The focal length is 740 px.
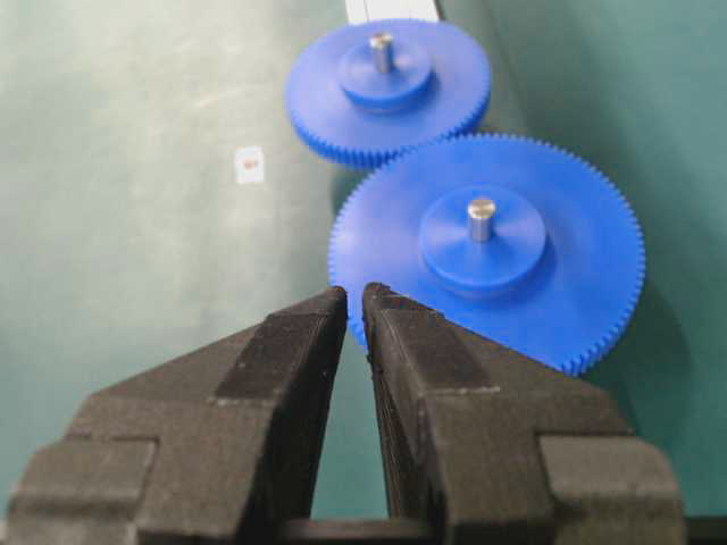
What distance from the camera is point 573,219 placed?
1.147ft

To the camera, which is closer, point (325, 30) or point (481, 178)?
point (481, 178)

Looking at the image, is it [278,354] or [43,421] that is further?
[43,421]

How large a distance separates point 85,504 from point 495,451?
3.7 centimetres

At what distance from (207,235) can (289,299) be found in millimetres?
72

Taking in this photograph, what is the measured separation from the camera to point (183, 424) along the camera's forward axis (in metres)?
0.074

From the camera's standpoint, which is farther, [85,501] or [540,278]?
[540,278]

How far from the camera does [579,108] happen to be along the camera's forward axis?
45.9 cm

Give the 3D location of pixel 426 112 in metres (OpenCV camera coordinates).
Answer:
(0.037, -0.092, 0.401)

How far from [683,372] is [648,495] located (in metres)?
0.318

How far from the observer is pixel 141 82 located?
20.74 inches

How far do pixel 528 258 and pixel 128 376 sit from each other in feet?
0.712

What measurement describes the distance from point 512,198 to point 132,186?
0.819ft

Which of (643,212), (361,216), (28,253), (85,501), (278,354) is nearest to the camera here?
(85,501)

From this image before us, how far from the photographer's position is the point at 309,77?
426 millimetres

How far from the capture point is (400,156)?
38.8 centimetres

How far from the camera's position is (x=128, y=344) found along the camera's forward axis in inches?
15.93

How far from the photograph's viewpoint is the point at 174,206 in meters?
0.457

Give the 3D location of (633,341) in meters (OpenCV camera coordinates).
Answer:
(0.137, 0.029, 0.368)

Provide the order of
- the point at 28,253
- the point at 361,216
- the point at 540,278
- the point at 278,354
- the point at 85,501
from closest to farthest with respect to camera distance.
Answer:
the point at 85,501
the point at 278,354
the point at 540,278
the point at 361,216
the point at 28,253

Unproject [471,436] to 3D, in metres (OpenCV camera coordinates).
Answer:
(0.011, 0.015, 0.072)

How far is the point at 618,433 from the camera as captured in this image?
0.240ft

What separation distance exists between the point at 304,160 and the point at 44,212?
0.552ft
